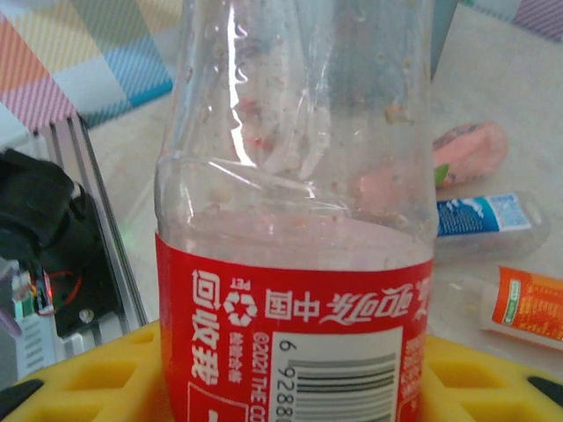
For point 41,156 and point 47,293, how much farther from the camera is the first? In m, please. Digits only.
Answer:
0.165
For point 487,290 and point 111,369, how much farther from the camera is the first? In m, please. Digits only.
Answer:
0.214
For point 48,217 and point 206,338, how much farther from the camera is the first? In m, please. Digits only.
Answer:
0.264
